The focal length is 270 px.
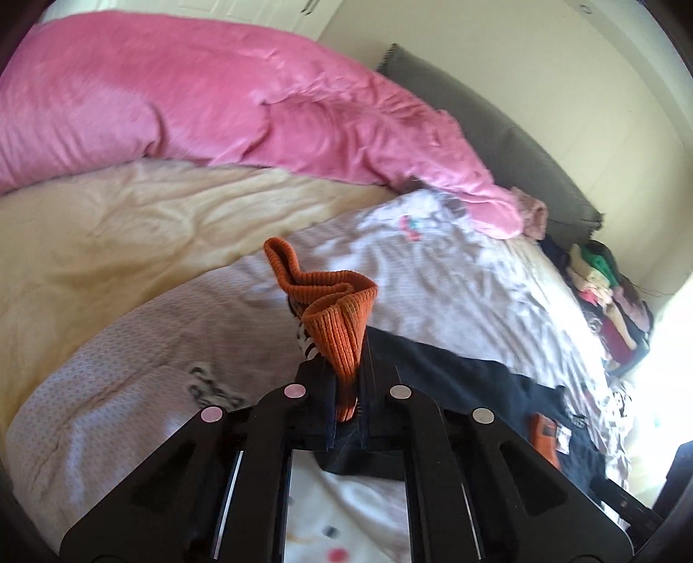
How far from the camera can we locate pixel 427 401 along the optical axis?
0.236ft

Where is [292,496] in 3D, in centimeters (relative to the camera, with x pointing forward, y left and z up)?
(11.2, 3.0, -12.7)

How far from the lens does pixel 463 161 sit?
0.72m

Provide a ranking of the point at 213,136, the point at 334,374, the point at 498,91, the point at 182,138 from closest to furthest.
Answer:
the point at 334,374 → the point at 182,138 → the point at 213,136 → the point at 498,91

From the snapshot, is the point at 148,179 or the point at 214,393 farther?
the point at 148,179

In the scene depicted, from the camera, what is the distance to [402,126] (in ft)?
1.94

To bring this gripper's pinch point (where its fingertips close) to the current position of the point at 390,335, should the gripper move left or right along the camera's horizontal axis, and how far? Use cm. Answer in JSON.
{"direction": "right", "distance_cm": 4.1}

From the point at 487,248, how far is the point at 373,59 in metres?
2.00

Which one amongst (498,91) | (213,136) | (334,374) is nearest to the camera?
(334,374)

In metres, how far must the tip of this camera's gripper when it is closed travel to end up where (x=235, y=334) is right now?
0.09

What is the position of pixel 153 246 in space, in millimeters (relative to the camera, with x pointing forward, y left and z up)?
(189, 169, 26)

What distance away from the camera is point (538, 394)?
277 mm

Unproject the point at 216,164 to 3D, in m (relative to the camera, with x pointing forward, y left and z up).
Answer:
(0.307, 0.174, 0.150)

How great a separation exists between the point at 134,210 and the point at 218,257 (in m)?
0.11

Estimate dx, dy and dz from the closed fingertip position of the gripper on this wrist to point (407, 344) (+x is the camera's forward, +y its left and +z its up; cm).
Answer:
(10.7, -5.8, -2.8)

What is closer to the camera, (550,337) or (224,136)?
(224,136)

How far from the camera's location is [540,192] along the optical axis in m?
1.52

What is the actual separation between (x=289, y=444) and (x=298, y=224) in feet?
0.89

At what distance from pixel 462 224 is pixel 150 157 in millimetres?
655

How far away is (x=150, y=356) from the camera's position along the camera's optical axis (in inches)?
5.03

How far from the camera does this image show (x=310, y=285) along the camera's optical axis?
0.411 feet

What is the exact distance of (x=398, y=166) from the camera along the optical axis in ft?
1.83

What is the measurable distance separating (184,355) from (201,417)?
0.331ft

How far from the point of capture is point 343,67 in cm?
59.7

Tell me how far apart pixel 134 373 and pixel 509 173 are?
2.12 metres

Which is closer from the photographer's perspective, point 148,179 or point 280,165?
point 148,179

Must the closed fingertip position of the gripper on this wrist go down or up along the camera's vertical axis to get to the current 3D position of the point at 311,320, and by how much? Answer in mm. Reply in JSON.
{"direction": "up", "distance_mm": 19}
